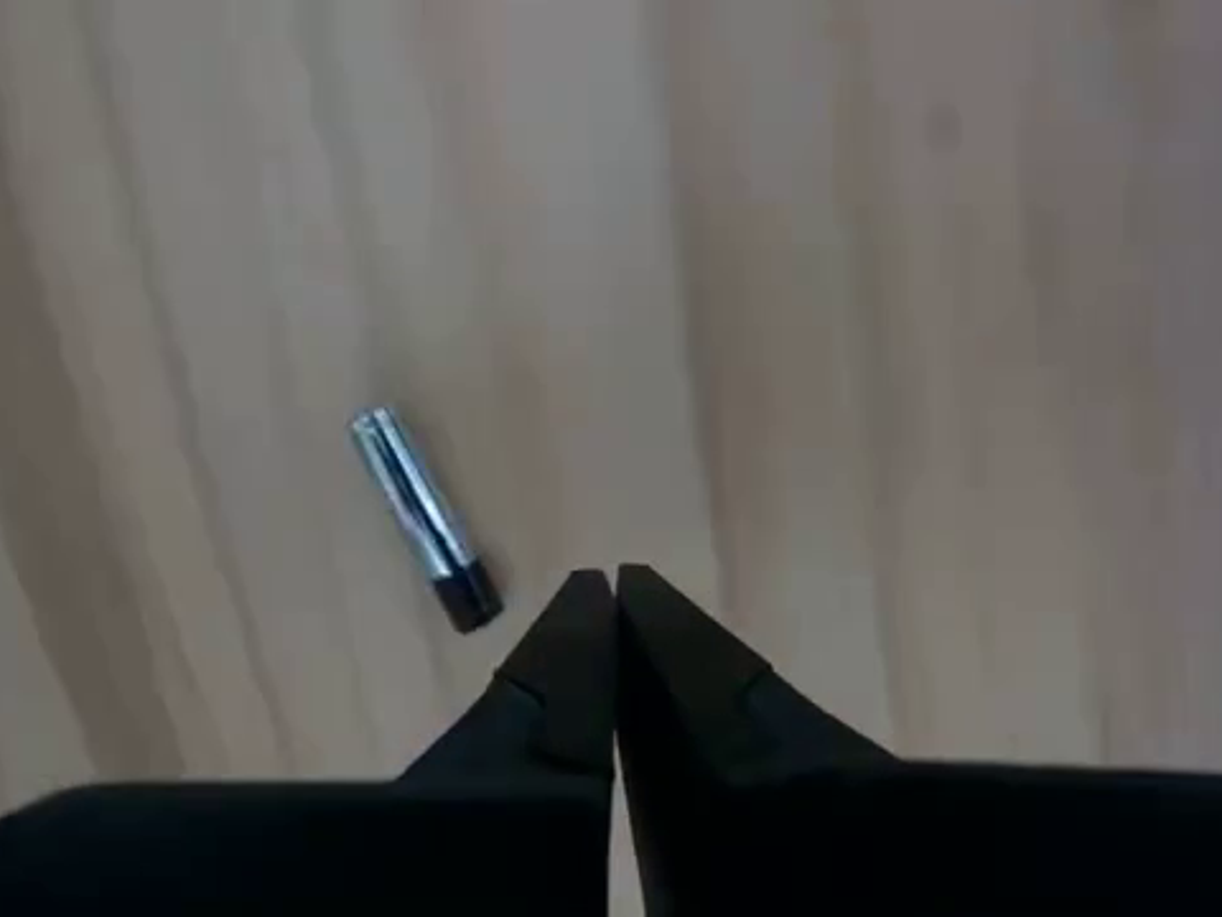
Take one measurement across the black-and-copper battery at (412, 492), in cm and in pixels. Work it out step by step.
True size ≈ 4.5 cm
Opposite edges: (369, 412), (483, 622)
Size in the image = √((483 − 369)² + (622 − 412)²) = 239 px
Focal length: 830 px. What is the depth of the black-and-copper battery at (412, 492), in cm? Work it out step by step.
Distance from the camera = focal length × true size / size in the image = 830 × 4.5 / 239 = 15.6 cm
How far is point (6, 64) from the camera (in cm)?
15.1
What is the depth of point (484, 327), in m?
0.146
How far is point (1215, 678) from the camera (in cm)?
13.8
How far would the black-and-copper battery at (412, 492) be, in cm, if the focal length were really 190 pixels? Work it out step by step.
Distance from the camera = focal length × true size / size in the image = 190 × 4.5 / 239 = 3.6 cm
